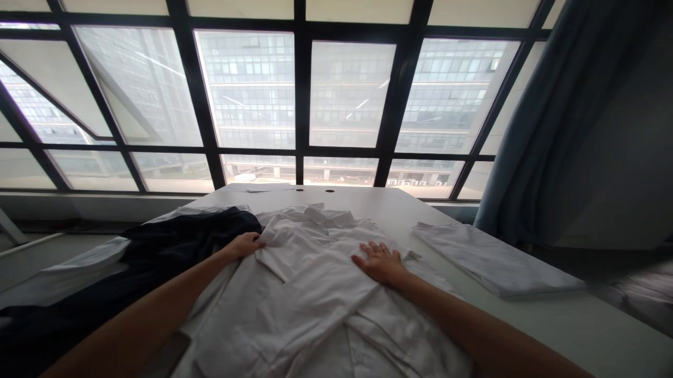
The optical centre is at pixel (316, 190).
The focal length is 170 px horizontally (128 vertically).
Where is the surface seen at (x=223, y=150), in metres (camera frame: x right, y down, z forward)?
(-0.844, -0.483, 1.521)

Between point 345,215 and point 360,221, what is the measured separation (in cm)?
6.5

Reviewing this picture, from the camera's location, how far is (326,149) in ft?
5.11

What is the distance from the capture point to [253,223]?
1.878ft

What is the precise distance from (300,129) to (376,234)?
1.33 m

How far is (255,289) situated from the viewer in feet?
1.13

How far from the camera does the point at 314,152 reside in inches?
61.71

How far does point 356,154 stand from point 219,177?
1425mm

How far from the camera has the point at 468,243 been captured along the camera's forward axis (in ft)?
1.73

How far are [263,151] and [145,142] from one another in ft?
4.44

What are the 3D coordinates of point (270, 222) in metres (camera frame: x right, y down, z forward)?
(-0.157, 0.147, 0.578)

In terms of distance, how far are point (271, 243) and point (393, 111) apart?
1.67 m

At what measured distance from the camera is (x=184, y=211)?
679 millimetres

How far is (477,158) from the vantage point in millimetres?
1684

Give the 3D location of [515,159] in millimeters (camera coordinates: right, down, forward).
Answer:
(1753, -367, 1482)

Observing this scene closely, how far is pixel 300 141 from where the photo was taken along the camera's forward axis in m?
1.51

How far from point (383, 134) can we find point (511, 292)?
152.7 centimetres

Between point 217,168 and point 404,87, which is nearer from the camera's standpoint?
point 404,87

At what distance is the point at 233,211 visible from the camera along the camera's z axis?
0.64 m
